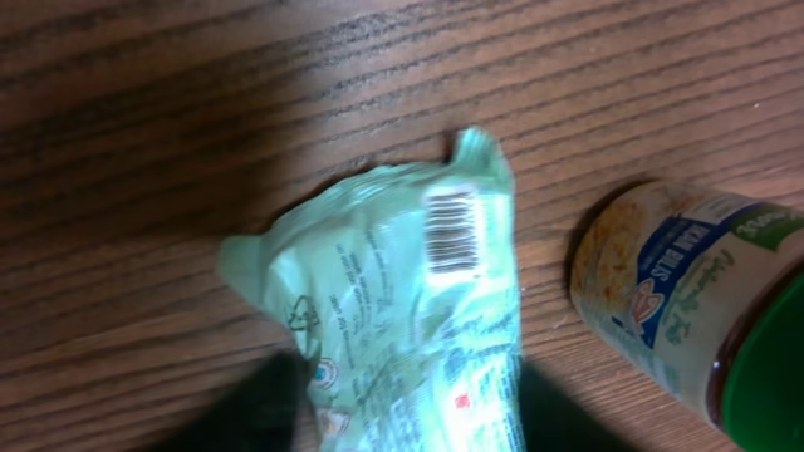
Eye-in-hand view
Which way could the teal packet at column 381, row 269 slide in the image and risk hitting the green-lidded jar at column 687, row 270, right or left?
right
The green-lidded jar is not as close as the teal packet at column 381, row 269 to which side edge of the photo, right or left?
left
